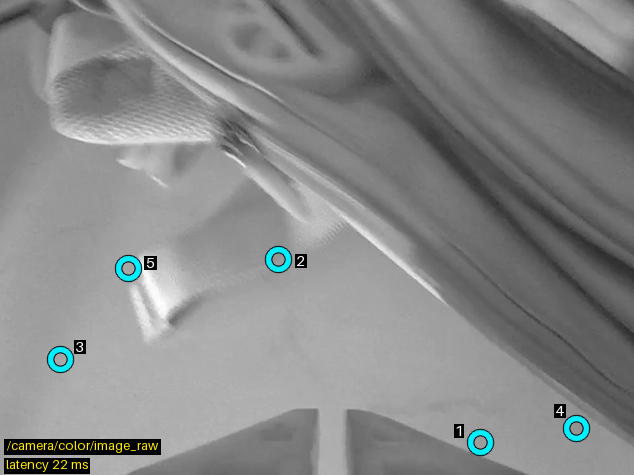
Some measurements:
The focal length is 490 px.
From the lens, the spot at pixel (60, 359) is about 21.6 centimeters away.
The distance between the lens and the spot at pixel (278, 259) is 18.1 centimeters.
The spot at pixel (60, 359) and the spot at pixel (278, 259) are 11.6 centimeters apart.
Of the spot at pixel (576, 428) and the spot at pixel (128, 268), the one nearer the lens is the spot at pixel (576, 428).
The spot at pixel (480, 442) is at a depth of 14.7 centimeters.
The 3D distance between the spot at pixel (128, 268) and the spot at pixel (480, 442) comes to 15.6 centimeters.
